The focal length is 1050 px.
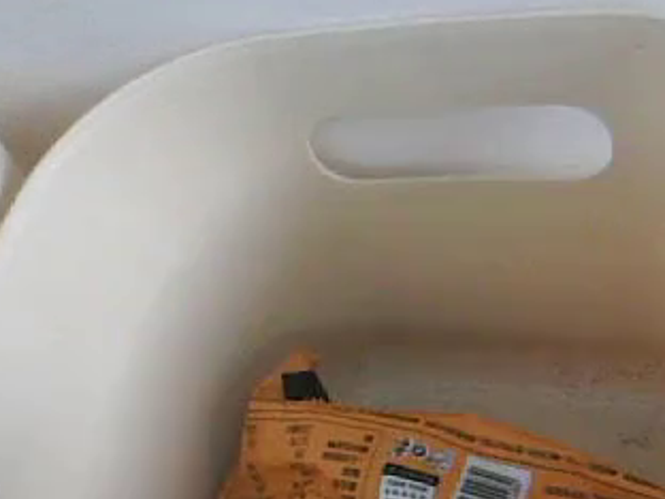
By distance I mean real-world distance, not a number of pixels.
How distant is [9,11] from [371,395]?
0.528 ft

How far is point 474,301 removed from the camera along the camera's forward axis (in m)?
0.31

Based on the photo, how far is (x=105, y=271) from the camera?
0.27 meters

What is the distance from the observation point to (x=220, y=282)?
0.993 ft

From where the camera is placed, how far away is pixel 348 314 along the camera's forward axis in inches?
13.00

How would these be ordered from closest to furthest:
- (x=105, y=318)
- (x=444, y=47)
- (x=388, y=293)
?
1. (x=444, y=47)
2. (x=105, y=318)
3. (x=388, y=293)

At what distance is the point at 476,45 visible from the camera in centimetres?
23.0

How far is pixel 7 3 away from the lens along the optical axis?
0.26 meters

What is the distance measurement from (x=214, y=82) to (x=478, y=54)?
0.07m

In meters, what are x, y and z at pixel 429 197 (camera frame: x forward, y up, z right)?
(0.276, 0.014, 0.026)

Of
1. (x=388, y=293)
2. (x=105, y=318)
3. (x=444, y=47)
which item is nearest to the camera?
(x=444, y=47)

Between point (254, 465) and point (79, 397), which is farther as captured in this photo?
point (254, 465)

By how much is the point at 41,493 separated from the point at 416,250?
4.62 inches

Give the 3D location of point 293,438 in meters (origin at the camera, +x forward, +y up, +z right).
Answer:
(0.303, -0.054, -0.011)

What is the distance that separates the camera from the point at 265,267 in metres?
0.31

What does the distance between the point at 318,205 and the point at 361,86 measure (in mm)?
49

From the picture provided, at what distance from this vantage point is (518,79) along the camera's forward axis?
236 millimetres

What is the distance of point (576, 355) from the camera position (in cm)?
31.7

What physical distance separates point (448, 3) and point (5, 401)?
13.2cm

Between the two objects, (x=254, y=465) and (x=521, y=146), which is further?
(x=254, y=465)

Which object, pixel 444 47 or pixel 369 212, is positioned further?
pixel 369 212

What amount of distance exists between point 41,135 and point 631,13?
6.76 inches

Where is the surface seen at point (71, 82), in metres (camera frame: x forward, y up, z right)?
(0.284, 0.045, -0.069)
